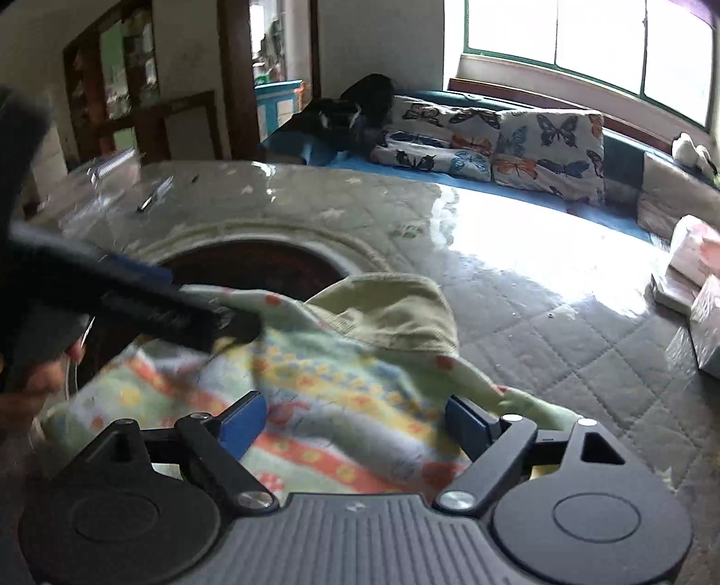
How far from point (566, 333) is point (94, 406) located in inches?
12.31

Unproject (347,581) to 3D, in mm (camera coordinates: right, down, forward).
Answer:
(-2, 39, 35)

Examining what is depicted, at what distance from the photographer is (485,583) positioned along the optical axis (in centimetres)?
3.2

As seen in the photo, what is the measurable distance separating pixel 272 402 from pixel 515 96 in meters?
2.200

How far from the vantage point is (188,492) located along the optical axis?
5.1 cm

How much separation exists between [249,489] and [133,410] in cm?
14.1

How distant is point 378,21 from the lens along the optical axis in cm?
153.6

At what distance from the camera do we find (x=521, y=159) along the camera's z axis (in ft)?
4.752

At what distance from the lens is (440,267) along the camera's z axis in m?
0.280

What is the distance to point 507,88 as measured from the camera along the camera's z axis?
1.681 meters

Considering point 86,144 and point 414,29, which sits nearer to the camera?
point 414,29

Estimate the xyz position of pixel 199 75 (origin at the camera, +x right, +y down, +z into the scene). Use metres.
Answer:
(-1.260, -1.756, 2.138)

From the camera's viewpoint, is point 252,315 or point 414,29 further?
point 414,29

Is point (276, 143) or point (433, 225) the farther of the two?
point (276, 143)

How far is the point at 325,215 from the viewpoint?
0.364 meters

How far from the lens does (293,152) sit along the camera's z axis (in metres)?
1.318

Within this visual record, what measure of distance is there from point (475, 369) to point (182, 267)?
0.880 ft

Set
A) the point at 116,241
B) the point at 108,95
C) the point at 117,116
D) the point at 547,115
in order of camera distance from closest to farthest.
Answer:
the point at 116,241
the point at 547,115
the point at 117,116
the point at 108,95

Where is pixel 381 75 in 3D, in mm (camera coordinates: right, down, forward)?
(115, -1160, 1580)

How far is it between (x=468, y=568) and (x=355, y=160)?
5.618 ft

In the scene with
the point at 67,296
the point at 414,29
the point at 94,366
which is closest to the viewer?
the point at 67,296

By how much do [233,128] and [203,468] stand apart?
2.808 metres

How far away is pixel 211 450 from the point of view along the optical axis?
0.231 ft
